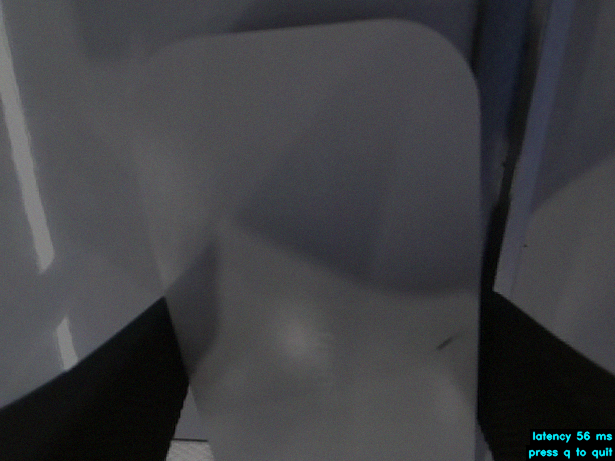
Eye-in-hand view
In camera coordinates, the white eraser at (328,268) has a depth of 102 millimetres.
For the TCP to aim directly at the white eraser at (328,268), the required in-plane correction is 0 millimetres to the right and 22 millimetres up.
